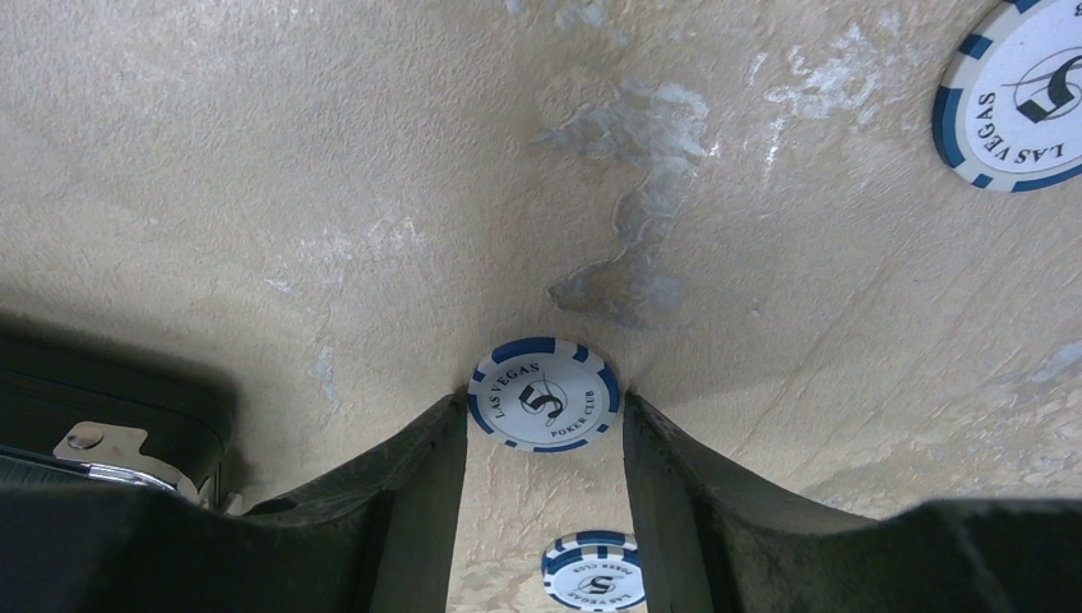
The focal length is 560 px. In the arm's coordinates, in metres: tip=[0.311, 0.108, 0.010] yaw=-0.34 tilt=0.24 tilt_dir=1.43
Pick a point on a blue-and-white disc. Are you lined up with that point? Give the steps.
Blue-and-white disc: at (542, 383)
Where the gripper would land: (544, 411)
Gap right in the picture ≈ 0.000 m
Gap up in the picture ≈ 0.009 m
Picture right, in the arm's axes = (cos(yaw), sin(yaw)) = (cos(-0.34), sin(-0.34)) = (0.943, -0.333)
Picture up, in the arm's axes = (-sin(yaw), cos(yaw)) = (0.333, 0.943)
Move = gap right × picture right + gap up × picture up = 0.000 × (0.943, -0.333) + 0.009 × (0.333, 0.943) = (0.003, 0.008) m
Target = tip + move = (0.311, 0.108) + (0.003, 0.008) = (0.314, 0.116) m
Distance to move = √(0.003² + 0.008²) = 0.009 m
Lined up (within 0.02 m)? 0.009 < 0.02, so yes
